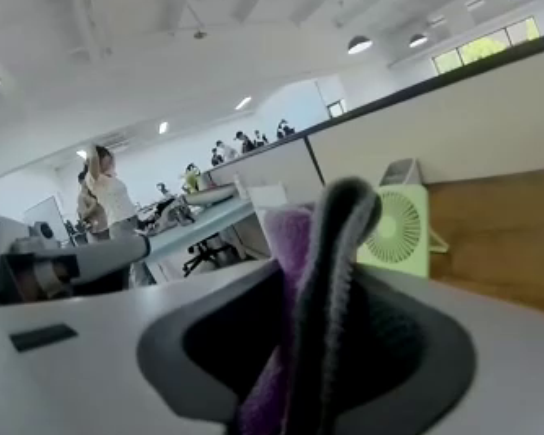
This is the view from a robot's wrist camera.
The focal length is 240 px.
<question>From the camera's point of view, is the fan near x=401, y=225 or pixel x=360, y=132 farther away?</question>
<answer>pixel x=360, y=132</answer>
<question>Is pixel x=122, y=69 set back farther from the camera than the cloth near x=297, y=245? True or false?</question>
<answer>True.</answer>
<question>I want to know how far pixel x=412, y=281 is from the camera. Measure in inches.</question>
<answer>3.2</answer>
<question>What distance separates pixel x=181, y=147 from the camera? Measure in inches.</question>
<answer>206.4</answer>
